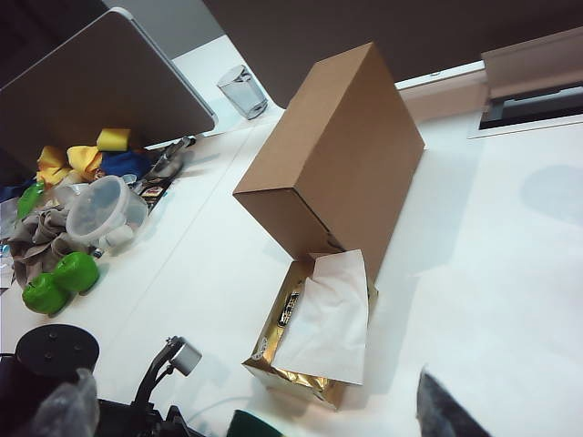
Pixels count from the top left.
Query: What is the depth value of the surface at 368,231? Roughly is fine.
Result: 47 cm.
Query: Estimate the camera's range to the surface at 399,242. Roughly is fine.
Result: 51 cm.
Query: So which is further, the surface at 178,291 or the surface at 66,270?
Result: The surface at 66,270.
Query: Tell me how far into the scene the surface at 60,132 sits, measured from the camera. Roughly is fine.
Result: 124 cm.
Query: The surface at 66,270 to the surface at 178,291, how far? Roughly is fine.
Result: 31 cm.
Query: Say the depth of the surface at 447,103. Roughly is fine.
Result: 64 cm.
